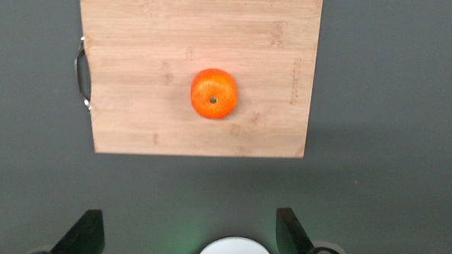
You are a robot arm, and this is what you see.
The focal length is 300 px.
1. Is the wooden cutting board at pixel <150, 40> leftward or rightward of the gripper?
left
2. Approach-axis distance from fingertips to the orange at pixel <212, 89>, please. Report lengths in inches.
8.9
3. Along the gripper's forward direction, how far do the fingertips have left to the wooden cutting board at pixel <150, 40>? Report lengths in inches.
10.5
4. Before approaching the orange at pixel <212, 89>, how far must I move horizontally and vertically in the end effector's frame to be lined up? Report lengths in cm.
1.4 right / 7.7 up
